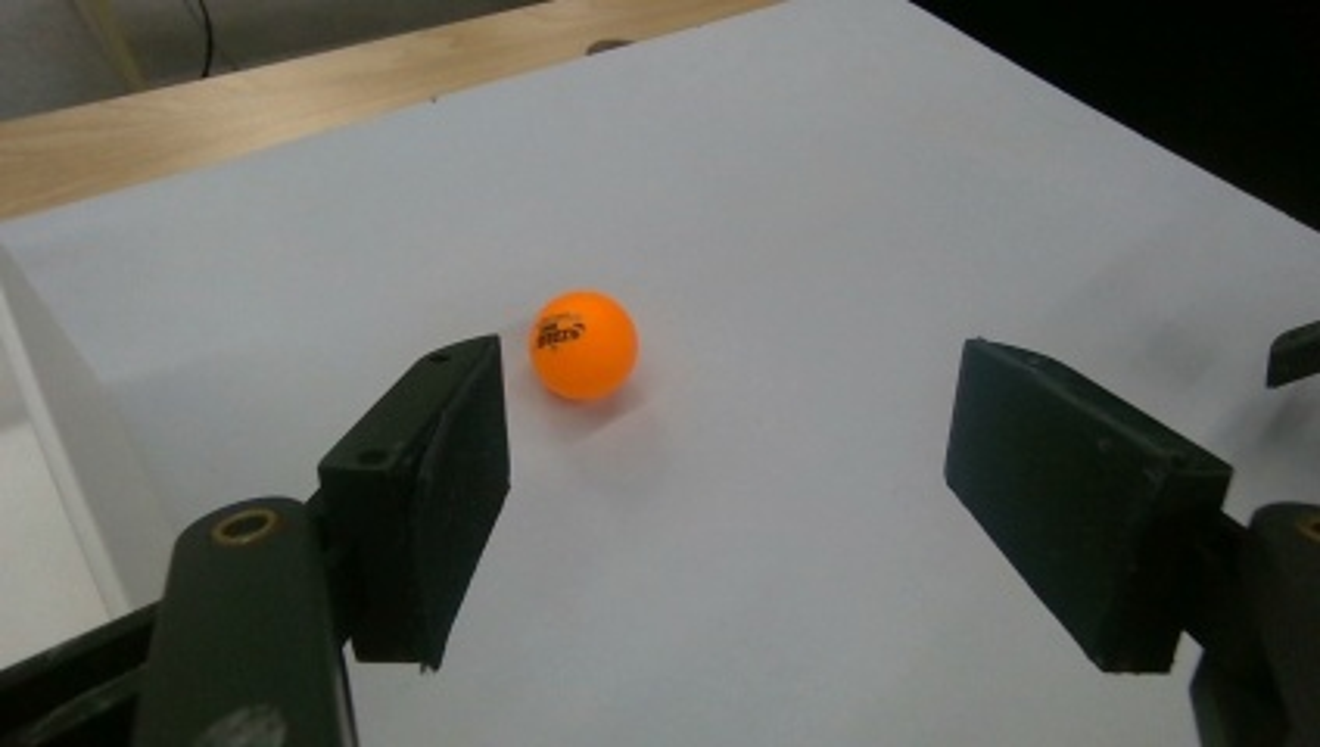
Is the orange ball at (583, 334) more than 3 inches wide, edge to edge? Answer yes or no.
no
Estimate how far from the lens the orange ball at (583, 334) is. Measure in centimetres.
~23.4 centimetres
